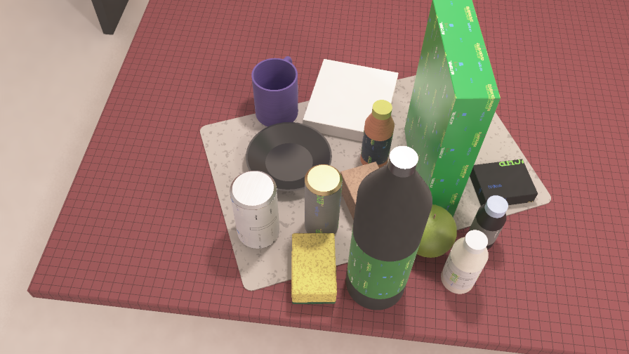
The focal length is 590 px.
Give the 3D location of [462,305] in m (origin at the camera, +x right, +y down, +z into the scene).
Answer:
(0.216, 0.187, 0.865)

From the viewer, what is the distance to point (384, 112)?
0.897 meters

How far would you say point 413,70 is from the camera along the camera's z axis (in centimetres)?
113.7

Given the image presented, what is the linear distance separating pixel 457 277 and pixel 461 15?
0.361 meters

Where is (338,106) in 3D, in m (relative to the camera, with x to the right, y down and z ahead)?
(0.043, -0.124, 1.042)

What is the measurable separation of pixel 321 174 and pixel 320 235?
0.106 metres

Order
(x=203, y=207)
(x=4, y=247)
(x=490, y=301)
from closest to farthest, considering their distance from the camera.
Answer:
(x=490, y=301) < (x=203, y=207) < (x=4, y=247)

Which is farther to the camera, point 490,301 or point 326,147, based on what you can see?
point 326,147

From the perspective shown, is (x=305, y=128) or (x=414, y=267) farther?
(x=305, y=128)

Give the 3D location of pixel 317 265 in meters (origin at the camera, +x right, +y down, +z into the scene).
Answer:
(0.005, 0.127, 0.855)

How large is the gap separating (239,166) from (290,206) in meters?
0.117

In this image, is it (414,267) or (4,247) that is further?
(4,247)

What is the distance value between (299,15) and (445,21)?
0.497 metres

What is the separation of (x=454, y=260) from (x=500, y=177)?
0.214 meters

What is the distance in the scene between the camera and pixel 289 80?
1042 mm

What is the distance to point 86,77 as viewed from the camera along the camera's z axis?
7.052 ft

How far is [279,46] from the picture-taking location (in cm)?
117.0

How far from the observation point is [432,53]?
823 millimetres

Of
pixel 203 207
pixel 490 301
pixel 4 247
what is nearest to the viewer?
pixel 490 301

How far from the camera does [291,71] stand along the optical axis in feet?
3.342

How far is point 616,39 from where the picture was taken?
3.918 ft

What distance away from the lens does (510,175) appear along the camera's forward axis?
3.161 ft

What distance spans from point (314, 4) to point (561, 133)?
557mm
